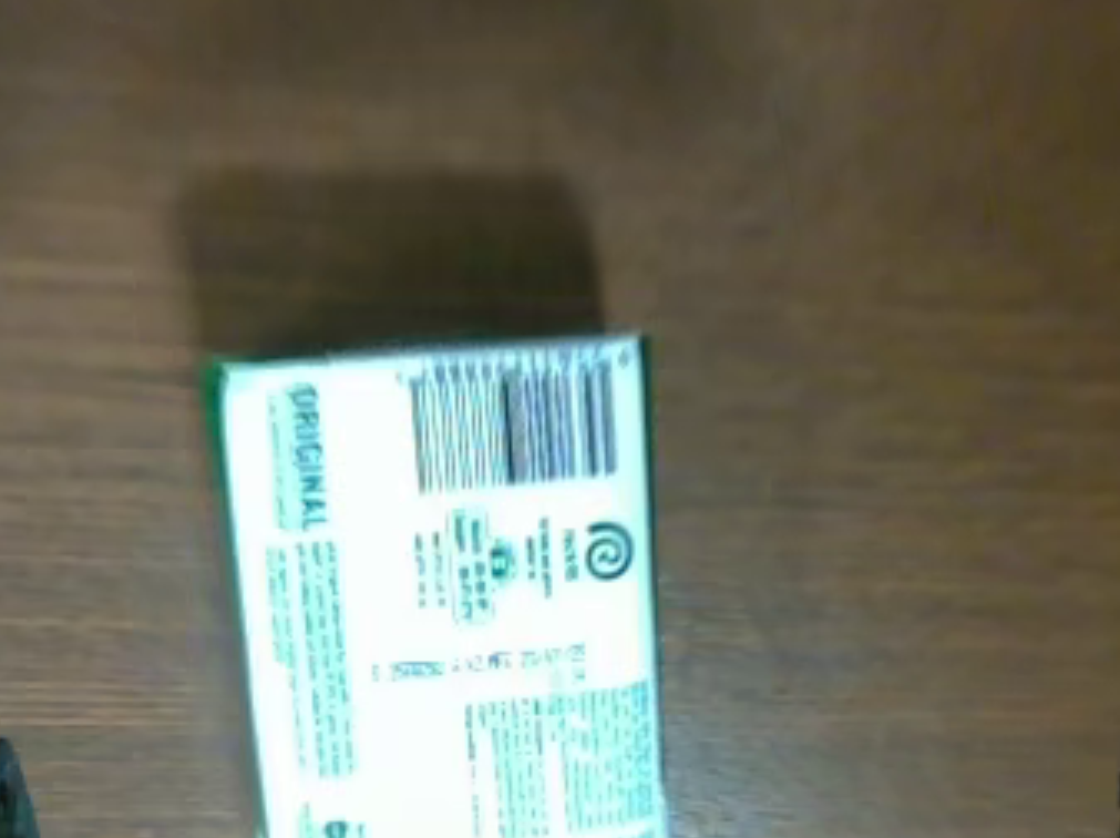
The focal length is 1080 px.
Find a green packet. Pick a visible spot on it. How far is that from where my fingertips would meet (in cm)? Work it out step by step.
Where the fingertips would meet: pixel (546, 801), depth ≈ 9.5 cm
Green packet: pixel (453, 656), depth ≈ 14.0 cm
Forward = object depth − fingertip depth = 14.0 − 9.5 = 4.5 cm
Right of the fingertips ≈ -1.2 cm
Down from the fingertips ≈ -0.2 cm
Distance = √(forward² + right² + down²) = √(4.5² + (-1.2)² + (-0.2)²) = 4.7 cm
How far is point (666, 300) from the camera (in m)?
0.169
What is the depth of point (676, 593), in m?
0.174
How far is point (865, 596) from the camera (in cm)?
18.1
